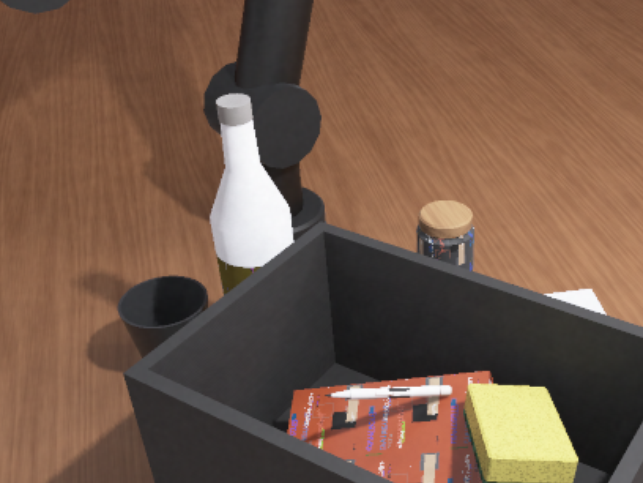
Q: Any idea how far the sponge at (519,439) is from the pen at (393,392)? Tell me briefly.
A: roughly 12.9cm
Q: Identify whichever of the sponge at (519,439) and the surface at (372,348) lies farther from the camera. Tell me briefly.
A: The surface at (372,348) is further away.
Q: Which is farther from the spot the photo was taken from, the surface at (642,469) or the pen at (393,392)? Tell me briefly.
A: The pen at (393,392) is the more distant one.
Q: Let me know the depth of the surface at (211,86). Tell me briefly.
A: Approximately 109.8cm.
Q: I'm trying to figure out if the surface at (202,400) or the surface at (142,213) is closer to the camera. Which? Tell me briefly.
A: It looks like the surface at (202,400) is nearer.
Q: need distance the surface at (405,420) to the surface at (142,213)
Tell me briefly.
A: About 60.8cm.
